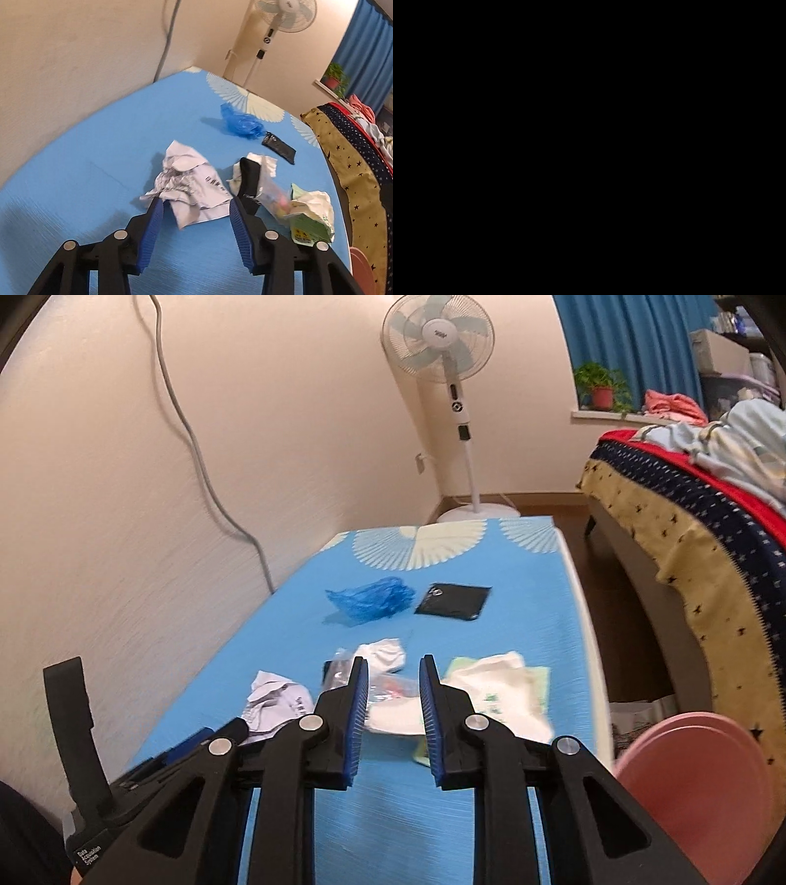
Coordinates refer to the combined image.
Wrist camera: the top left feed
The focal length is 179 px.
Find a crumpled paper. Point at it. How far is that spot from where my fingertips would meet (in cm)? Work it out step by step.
Where the fingertips would meet: pixel (196, 202), depth ≈ 13.1 cm
Crumpled paper: pixel (188, 190), depth ≈ 15.5 cm
Ahead = object depth − fingertip depth = 15.5 − 13.1 = 2.4 cm
Right of the fingertips ≈ -0.7 cm
Down from the fingertips ≈ -0.5 cm
Distance = √(ahead² + right² + down²) = √(2.4² + (-0.7)² + (-0.5)²) = 2.5 cm
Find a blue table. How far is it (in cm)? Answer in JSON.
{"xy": [80, 187], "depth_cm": 14.8}
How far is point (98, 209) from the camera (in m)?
0.142
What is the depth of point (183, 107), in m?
0.322
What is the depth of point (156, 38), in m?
0.264
